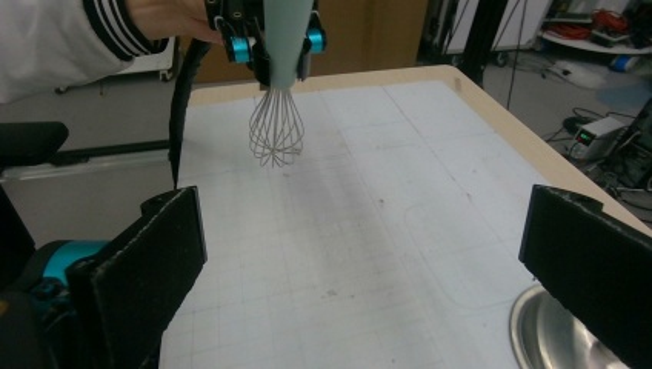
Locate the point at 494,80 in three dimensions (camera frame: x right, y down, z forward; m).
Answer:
(1.115, -0.683, 2.200)

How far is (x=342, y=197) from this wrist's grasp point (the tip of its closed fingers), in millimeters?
330

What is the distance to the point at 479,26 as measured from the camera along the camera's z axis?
1.355 meters

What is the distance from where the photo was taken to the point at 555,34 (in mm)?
2390

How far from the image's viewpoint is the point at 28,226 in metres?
1.219

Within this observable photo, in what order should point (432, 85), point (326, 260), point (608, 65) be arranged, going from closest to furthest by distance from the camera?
point (326, 260), point (432, 85), point (608, 65)

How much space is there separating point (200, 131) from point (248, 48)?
363 millimetres

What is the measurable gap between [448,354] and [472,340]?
0.096 feet

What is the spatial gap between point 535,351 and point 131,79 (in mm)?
2331

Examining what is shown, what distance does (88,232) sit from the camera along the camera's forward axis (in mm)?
1203

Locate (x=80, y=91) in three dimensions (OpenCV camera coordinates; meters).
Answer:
(-1.400, -0.528, 1.894)

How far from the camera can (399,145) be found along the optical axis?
527mm

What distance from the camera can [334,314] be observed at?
0.326 meters

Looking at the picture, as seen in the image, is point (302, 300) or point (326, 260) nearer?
point (302, 300)

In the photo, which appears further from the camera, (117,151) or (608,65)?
(608,65)

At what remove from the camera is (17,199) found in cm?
131.6

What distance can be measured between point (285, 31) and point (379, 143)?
365 mm

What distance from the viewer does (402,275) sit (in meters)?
0.359

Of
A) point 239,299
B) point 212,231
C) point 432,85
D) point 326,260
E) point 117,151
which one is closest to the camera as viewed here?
point 239,299

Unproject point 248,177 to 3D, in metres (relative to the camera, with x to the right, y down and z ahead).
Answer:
(-0.108, -0.009, 0.466)

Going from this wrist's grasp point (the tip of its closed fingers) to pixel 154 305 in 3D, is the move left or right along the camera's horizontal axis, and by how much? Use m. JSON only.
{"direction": "left", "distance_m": 0.043}

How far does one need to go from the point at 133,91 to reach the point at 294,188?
1877mm

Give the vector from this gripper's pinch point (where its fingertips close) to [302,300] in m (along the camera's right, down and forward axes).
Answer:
(-0.033, 0.111, 0.224)

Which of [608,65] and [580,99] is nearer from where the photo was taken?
[580,99]

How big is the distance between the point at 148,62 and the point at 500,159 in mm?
2049

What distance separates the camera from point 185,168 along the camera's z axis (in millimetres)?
477

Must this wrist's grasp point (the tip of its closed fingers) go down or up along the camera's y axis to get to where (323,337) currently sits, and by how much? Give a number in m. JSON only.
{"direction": "down", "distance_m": 0.136}
